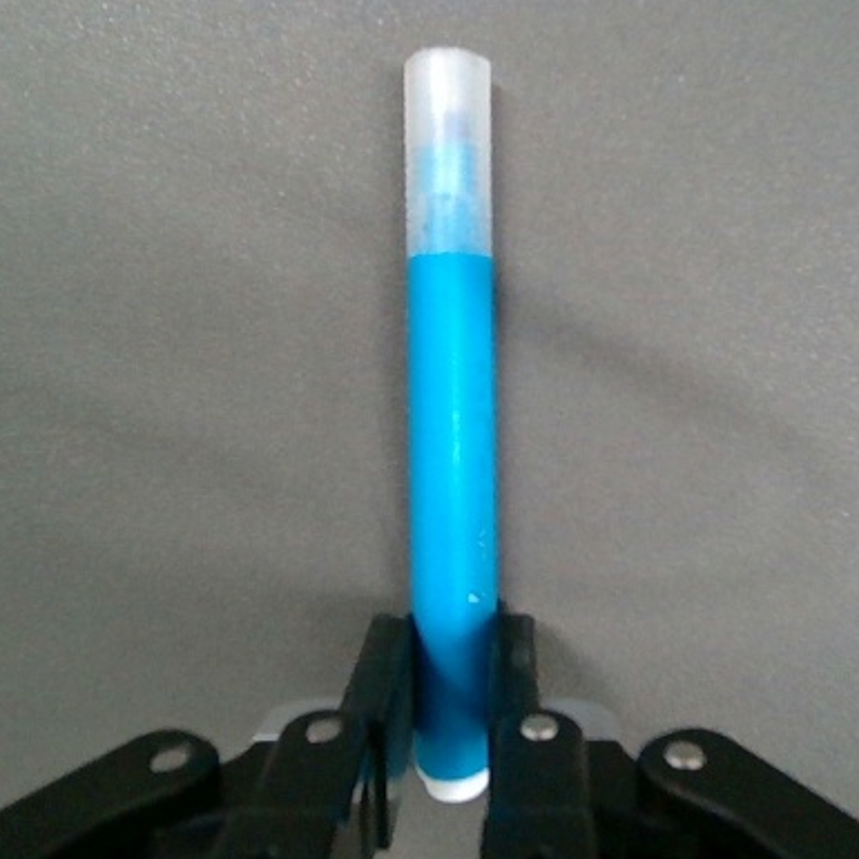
Let me know the depth of the blue marker.
(a) 23.1 inches
(b) 5.9 inches
(c) 45.7 inches
(d) 11.7 inches
=> (b)
Could you tell me how long the blue marker is in the real world?
(a) 5.3 inches
(b) 7.4 inches
(c) 10.4 inches
(d) 14.7 inches
=> (a)
Can the hand, opened 1.1 inches, get around the blue marker?
(a) Yes
(b) No
=> (a)
